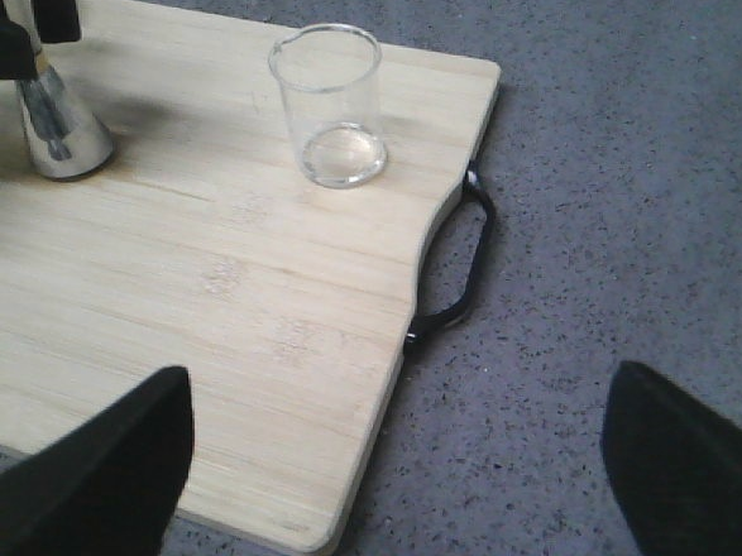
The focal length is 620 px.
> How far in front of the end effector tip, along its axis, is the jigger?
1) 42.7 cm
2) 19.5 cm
2) 19.5 cm
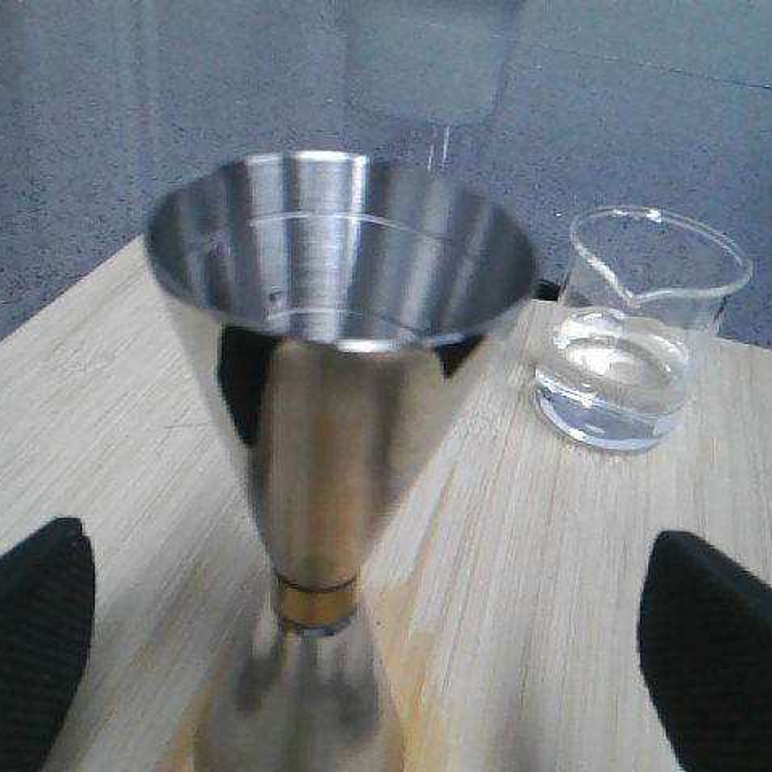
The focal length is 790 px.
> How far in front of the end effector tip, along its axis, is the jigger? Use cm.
1.8 cm
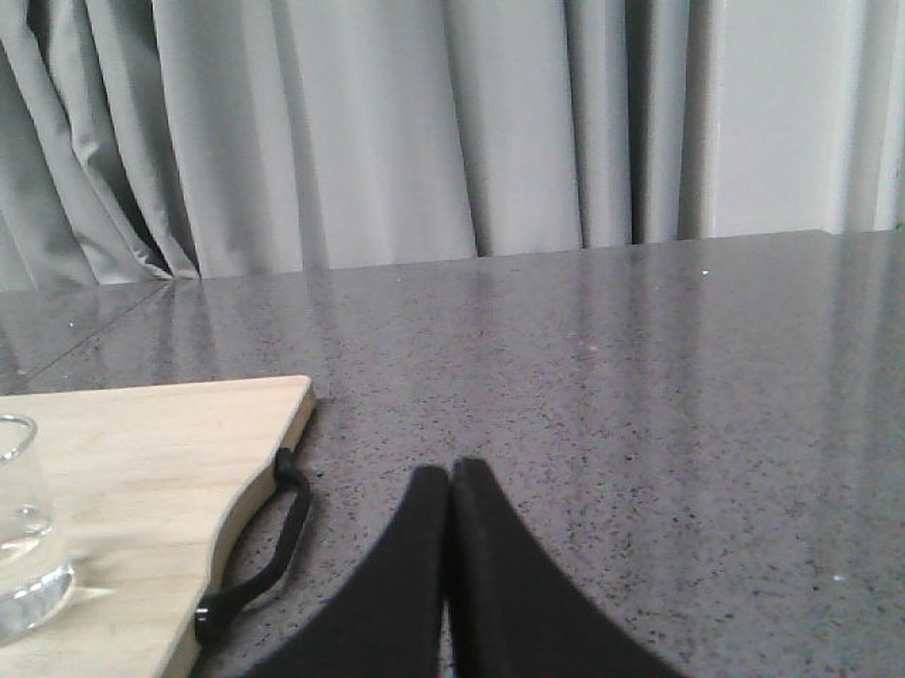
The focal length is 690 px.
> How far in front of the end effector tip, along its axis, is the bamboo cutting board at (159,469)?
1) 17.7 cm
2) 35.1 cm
1) 17.7 cm
